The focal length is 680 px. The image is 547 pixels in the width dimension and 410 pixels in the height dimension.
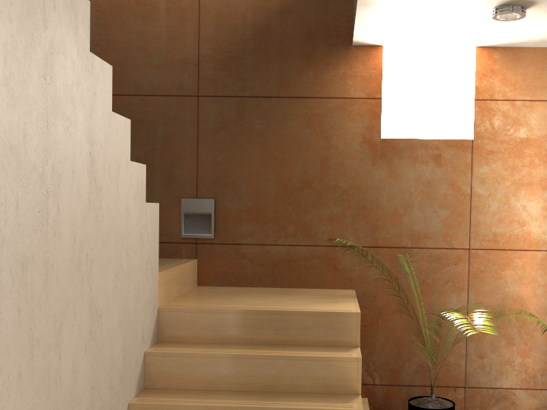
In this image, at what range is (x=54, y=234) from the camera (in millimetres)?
2224

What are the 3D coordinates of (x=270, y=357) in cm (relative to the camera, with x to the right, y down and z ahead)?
(-2, 73, 322)

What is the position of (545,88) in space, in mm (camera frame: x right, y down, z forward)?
(1762, -757, 4328)

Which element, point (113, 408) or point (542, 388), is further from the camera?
point (542, 388)

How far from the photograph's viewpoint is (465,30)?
157 inches

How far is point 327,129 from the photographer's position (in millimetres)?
4451

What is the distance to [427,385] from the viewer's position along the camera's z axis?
4375 mm

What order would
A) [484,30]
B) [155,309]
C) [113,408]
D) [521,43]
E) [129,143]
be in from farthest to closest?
[521,43] → [484,30] → [155,309] → [129,143] → [113,408]

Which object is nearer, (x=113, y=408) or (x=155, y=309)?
(x=113, y=408)

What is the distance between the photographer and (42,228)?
2.13m

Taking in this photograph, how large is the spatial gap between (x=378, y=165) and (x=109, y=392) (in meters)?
2.37

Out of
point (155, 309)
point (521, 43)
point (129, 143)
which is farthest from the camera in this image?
point (521, 43)

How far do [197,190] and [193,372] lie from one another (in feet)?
5.15

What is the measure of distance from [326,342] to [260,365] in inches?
16.1

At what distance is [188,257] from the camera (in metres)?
4.53

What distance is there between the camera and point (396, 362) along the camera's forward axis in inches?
173

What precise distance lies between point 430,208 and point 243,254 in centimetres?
127

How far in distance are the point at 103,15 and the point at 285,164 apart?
1550 mm

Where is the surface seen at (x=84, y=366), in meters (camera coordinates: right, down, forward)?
(-0.69, 0.59, 2.48)

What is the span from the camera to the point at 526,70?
434 centimetres

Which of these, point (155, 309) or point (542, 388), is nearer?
point (155, 309)

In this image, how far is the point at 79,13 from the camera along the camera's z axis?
244 cm

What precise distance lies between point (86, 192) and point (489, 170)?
279cm
